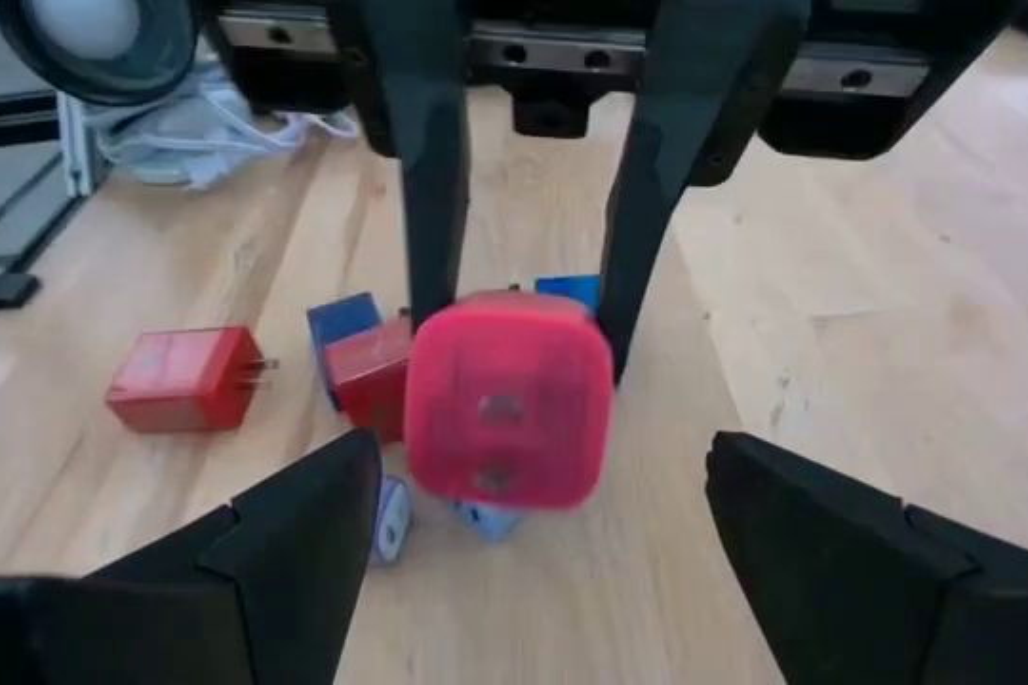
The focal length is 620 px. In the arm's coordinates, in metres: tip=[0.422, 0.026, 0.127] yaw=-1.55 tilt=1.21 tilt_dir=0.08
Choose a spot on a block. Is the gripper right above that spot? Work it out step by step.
Block: at (503, 398)
Where the gripper would land: (538, 447)
Gap right in the picture ≈ -0.004 m
Gap up in the picture ≈ 0.000 m
Picture right, in the arm's axes = (cos(yaw), sin(yaw)) = (cos(-1.55), sin(-1.55)) = (0.021, -1.000)
Picture up, in the arm's axes = (-sin(yaw), cos(yaw)) = (1.000, 0.021)
Move = gap right · picture right + gap up · picture up = -0.004 · (0.021, -1.000) + 0.000 · (1.000, 0.021) = (0.000, 0.004) m
New position = tip + move = (0.422, 0.026) + (0.000, 0.004) = (0.422, 0.030) m
Length of the move = √(0.000² + 0.004²) = 0.004 m
Lined up (within 0.02 m)? 0.004 < 0.02, so yes
